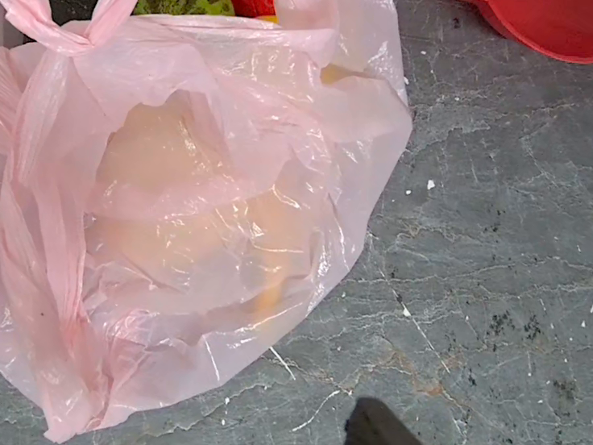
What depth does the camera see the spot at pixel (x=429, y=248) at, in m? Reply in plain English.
Estimated at 0.361 metres.
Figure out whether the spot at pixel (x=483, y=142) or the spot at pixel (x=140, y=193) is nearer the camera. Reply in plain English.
Looks like the spot at pixel (x=140, y=193).
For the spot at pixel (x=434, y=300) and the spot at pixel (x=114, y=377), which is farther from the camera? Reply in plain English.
Looks like the spot at pixel (x=434, y=300).
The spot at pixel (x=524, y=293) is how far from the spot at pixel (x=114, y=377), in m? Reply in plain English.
Estimated: 0.246 metres.
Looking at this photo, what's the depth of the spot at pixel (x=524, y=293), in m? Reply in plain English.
Around 0.371 metres.
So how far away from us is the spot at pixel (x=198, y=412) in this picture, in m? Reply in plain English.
0.299 metres or so.
